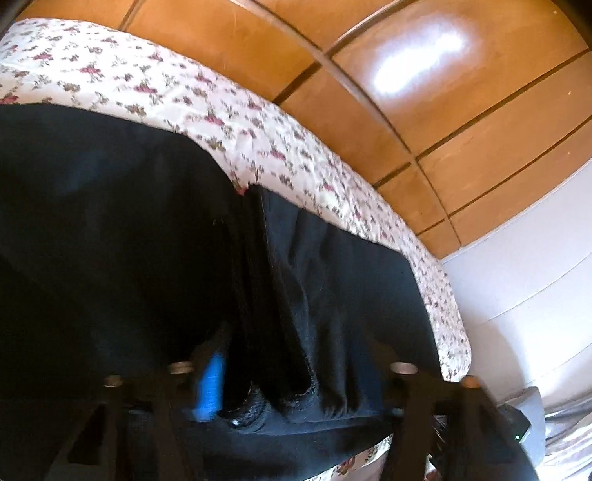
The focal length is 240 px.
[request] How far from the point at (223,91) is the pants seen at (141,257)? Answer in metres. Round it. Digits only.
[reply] 0.31
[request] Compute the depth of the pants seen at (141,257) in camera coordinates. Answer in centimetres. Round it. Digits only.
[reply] 11
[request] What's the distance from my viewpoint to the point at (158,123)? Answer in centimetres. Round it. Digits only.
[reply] 19
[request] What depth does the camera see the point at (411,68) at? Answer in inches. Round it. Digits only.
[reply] 15
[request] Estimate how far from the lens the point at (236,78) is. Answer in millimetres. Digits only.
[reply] 376
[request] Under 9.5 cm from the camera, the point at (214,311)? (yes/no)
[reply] No.
